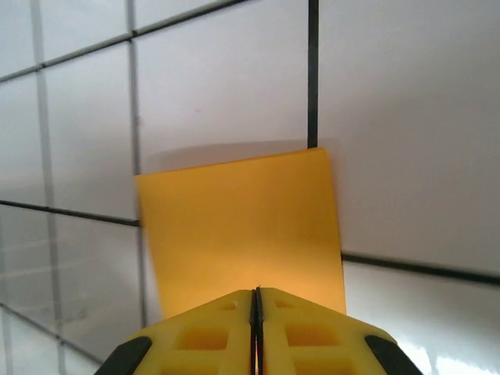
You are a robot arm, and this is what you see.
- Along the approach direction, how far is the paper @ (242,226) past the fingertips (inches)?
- about 1.7 inches
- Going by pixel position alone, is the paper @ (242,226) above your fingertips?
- yes
